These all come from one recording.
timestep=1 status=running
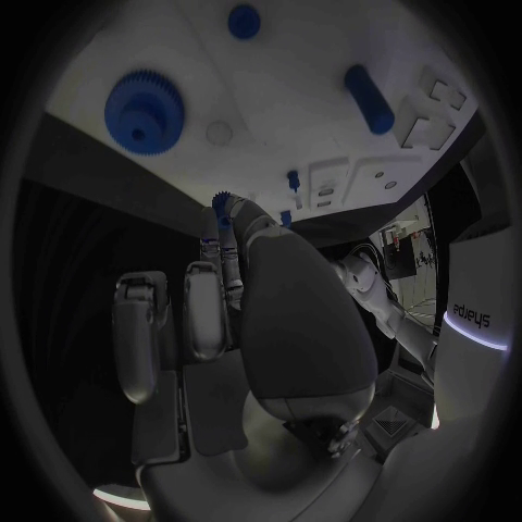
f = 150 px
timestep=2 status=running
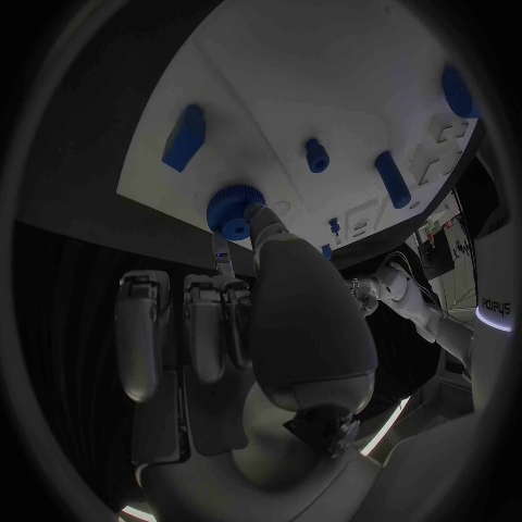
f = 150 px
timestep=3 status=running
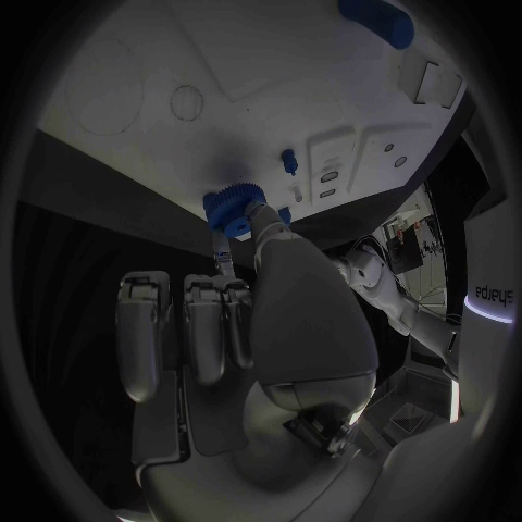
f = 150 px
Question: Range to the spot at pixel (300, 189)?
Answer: 19.1 cm

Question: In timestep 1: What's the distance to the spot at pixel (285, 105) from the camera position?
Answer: 7.8 cm

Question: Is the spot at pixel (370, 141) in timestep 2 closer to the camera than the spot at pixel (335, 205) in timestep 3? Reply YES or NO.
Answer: YES

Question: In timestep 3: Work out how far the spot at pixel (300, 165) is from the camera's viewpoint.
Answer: 15.0 cm

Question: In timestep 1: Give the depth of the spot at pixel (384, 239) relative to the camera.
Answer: 128.6 cm

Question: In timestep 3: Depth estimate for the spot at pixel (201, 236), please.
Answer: 26.3 cm

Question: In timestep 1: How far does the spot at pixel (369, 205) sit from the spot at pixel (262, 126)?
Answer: 28.7 cm

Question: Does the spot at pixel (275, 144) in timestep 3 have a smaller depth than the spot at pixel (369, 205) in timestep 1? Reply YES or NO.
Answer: YES

